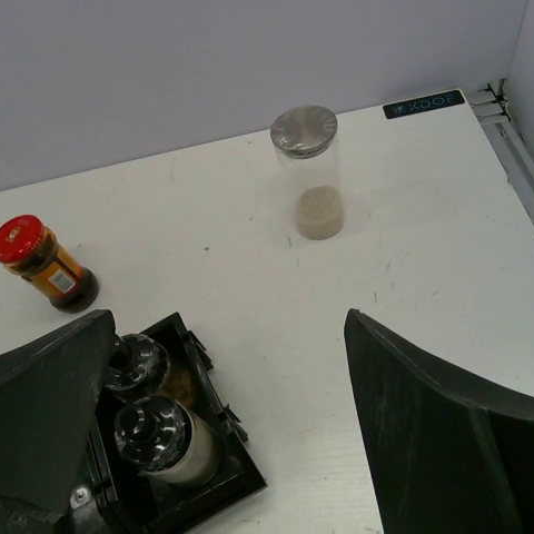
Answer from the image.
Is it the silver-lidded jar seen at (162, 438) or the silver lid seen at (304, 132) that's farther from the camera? the silver lid
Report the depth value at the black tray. 0.39 meters
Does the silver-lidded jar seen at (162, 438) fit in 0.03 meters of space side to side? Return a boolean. false
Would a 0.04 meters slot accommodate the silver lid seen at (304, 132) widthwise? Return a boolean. false
